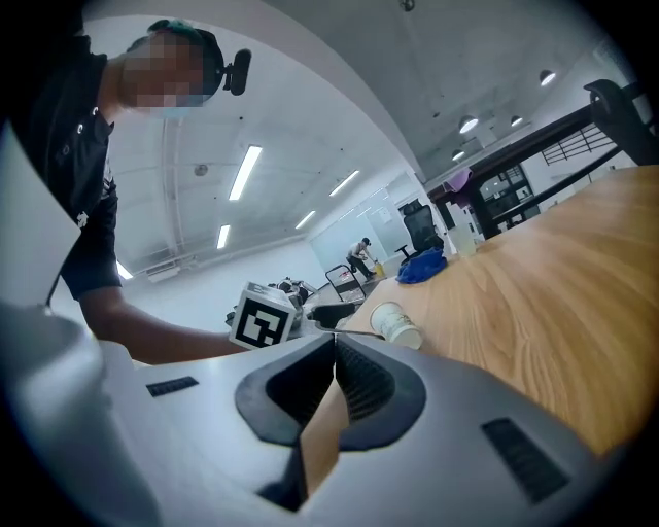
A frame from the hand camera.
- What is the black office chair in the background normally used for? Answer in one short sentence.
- It is normally used for sitting on, such as when working at a desk.
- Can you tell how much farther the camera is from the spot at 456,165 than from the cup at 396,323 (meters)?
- 4.38 meters
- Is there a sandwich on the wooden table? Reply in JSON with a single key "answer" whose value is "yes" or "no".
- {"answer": "no"}
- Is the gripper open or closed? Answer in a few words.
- Closed, or nearly closed
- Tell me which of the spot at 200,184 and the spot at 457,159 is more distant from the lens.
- The spot at 457,159
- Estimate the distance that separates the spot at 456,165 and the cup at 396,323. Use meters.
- 7.53 meters
